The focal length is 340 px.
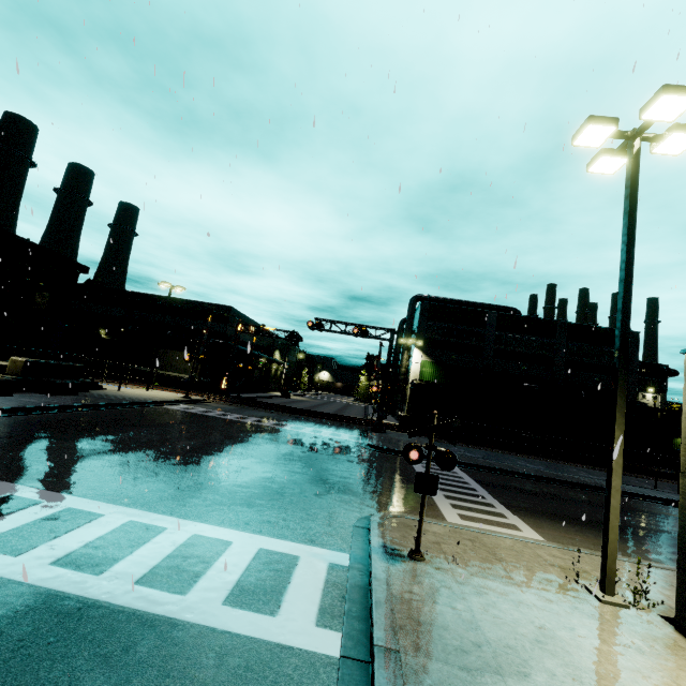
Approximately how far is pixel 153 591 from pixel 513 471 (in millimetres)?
20062

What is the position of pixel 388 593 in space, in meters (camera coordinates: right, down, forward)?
(0.74, 4.04, 5.54)

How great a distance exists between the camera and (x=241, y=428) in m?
20.9

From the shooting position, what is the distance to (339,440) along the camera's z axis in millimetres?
22656

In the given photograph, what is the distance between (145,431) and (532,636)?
15831mm

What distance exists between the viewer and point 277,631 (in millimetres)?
4699

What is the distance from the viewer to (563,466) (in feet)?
91.7

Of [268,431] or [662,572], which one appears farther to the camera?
[268,431]

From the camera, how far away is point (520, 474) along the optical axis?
20.0m

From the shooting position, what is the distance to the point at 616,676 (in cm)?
454

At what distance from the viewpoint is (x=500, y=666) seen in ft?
14.4

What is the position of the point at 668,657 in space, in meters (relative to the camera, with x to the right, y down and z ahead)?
(4.87, 4.71, 5.13)

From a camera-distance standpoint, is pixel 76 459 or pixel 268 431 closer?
pixel 76 459

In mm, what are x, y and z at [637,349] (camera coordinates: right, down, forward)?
(33455, 792, 39000)

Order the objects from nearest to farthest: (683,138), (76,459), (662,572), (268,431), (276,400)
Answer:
(683,138) < (662,572) < (76,459) < (268,431) < (276,400)

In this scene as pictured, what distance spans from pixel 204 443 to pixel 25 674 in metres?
12.1

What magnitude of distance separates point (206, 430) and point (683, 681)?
1812 centimetres

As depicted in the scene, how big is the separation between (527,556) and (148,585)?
7892mm

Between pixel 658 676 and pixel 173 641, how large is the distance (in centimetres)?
648

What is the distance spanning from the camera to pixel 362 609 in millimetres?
5379

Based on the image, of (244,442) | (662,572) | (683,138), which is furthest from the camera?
(244,442)

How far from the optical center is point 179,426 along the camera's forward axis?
59.9ft

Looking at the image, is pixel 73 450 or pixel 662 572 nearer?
pixel 662 572
